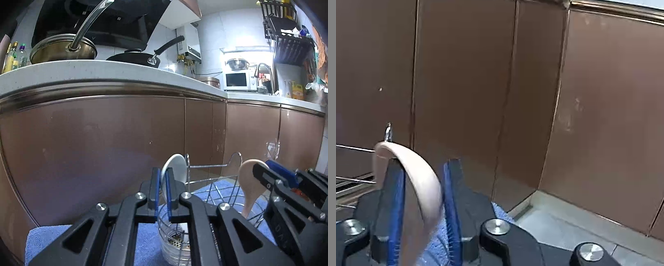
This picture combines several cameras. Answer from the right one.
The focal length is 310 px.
[INFO] estimated depth of point [560, 235]: 1.006 meters
[INFO] d(point [406, 30], point [576, 195]): 0.814 meters
[INFO] point [422, 5] distance from lens: 0.422 meters
